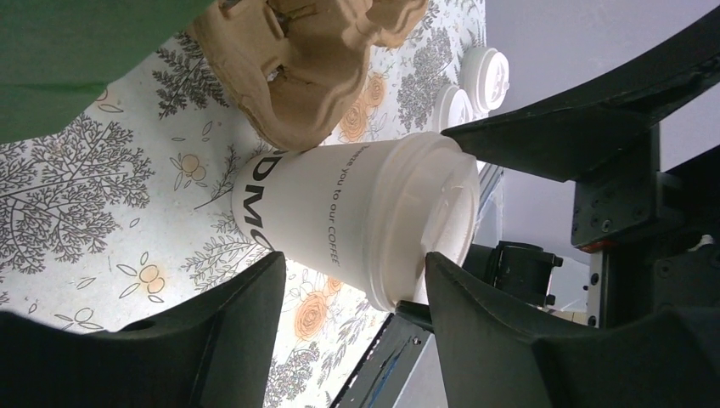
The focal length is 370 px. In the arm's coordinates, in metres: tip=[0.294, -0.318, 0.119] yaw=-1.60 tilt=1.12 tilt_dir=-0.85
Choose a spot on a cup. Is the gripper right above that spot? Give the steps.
Cup: pixel (358, 206)
Where the gripper would land: (201, 218)
Error right in the image: about 0.010 m
Error up in the image: about 0.017 m
Image right, in the arm's axes = (cos(yaw), sin(yaw)) = (cos(-1.60), sin(-1.60)) = (-0.029, -1.000)
Image up, in the arm's axes = (-sin(yaw), cos(yaw)) = (1.000, -0.029)
Move = error right * image right + error up * image up = 0.010 * (-0.029, -1.000) + 0.017 * (1.000, -0.029) = (0.017, -0.010) m
Goal = tip + move = (0.294, -0.318) + (0.017, -0.010) = (0.311, -0.328) m
Length of the move = sqrt(0.017^2 + (-0.010)^2) = 0.01972 m
Lined up (within 0.02 m)? 0.01972 < 0.02, so yes
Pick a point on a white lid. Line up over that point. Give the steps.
White lid: pixel (486, 65)
Where the gripper would land: (201, 218)
Error right in the image: about 0.407 m
Error up in the image: about 0.135 m
Image right, in the arm's axes = (cos(yaw), sin(yaw)) = (cos(-1.60), sin(-1.60)) = (-0.029, -1.000)
Image up, in the arm's axes = (-sin(yaw), cos(yaw)) = (1.000, -0.029)
Move = error right * image right + error up * image up = 0.407 * (-0.029, -1.000) + 0.135 * (1.000, -0.029) = (0.123, -0.411) m
Goal = tip + move = (0.294, -0.318) + (0.123, -0.411) = (0.417, -0.729) m
Length of the move = sqrt(0.123^2 + (-0.411)^2) = 0.429 m
Lined up before moving (within 0.02 m)? 0.429 >= 0.02, so no
